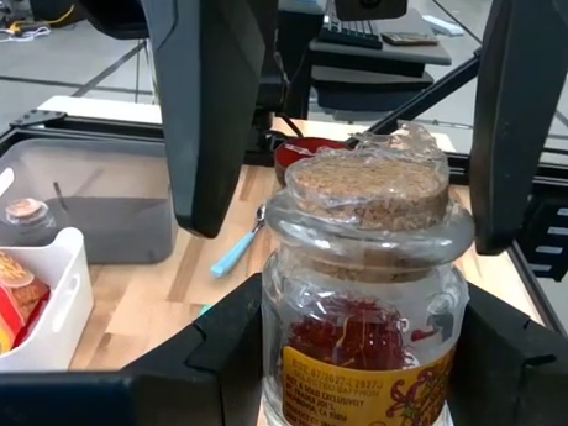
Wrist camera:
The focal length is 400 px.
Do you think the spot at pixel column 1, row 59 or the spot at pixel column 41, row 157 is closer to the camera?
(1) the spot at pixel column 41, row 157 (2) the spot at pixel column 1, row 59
1
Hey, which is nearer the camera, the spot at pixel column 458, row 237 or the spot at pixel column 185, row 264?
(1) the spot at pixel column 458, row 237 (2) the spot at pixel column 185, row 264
1
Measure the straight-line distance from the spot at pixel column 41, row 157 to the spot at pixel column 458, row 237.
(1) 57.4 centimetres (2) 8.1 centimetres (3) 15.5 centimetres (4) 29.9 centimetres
1
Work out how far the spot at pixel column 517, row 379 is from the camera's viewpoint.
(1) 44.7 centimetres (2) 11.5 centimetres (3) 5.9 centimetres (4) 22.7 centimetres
3
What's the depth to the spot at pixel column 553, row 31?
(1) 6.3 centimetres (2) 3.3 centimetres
1
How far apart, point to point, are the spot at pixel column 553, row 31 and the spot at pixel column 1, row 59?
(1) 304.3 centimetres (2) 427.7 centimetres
2
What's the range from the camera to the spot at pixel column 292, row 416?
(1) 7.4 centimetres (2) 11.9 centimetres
1
